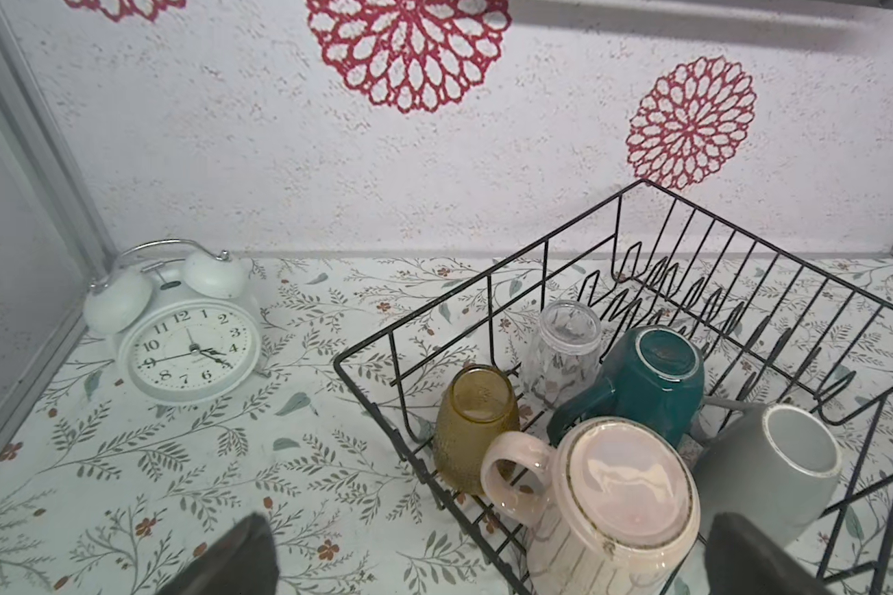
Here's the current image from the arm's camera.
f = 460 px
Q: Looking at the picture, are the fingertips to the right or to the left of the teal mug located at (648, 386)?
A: left
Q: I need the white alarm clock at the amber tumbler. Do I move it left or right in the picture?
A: right
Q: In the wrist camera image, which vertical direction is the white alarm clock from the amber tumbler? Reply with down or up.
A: up
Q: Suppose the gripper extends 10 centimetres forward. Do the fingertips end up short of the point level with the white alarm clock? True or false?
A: true
